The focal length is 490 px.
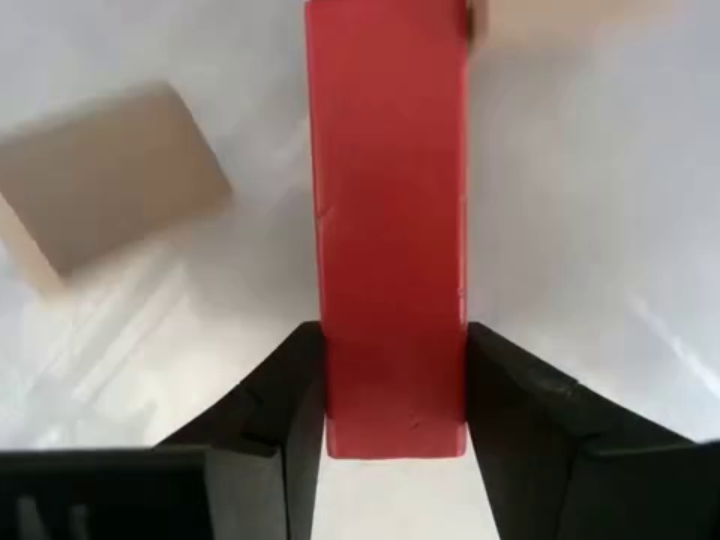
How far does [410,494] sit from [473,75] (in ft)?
0.381

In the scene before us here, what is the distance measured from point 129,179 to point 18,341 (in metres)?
0.070

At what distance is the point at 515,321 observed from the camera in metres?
0.127

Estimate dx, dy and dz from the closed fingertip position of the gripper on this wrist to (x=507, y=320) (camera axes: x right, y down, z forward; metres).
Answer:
(0.029, -0.004, 0.018)

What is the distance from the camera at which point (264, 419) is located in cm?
6.4

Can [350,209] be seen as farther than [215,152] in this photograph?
No

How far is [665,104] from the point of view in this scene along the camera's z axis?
111 mm

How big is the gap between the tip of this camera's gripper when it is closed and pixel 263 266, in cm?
4.3

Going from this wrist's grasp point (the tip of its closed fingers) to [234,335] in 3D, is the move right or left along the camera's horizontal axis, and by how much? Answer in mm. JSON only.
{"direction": "left", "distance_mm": 44}

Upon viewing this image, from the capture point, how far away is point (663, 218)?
118 mm

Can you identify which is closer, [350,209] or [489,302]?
[350,209]

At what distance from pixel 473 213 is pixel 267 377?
68 mm

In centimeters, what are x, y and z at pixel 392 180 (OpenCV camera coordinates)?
(0.6, -1.7, 9.2)

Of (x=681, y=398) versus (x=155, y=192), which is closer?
(x=155, y=192)

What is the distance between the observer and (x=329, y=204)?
9.4cm

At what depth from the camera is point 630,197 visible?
0.117m

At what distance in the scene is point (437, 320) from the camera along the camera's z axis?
96 millimetres

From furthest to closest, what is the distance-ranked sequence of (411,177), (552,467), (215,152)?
(215,152) > (411,177) > (552,467)

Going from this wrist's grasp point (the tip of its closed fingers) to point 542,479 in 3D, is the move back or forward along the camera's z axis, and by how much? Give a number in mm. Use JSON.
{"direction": "back", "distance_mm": 41}

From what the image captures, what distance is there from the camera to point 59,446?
0.474 ft

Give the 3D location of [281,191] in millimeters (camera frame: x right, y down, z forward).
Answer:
(-20, -20, 120)

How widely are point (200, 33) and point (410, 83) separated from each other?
5.5 centimetres

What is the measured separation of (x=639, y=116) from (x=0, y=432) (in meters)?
0.195

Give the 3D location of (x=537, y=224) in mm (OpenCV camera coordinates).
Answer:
(44, -11, 120)

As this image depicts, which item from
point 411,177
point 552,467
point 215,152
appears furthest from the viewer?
point 215,152

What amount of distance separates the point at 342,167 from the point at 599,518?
0.222 ft

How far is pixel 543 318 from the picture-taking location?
0.126 metres
